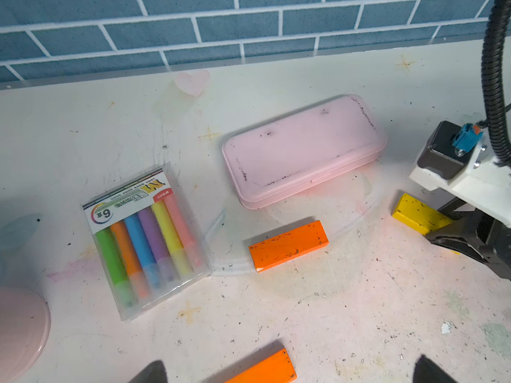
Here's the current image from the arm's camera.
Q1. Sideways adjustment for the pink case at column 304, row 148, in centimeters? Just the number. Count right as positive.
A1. 1.7

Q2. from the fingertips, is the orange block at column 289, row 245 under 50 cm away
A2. Yes.

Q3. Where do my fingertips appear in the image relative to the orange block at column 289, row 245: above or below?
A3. Below.

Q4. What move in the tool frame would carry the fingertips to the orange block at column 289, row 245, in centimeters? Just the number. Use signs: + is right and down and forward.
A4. -0.1, 6.6, 18.0

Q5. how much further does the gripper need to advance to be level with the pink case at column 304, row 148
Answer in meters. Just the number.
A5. 0.250

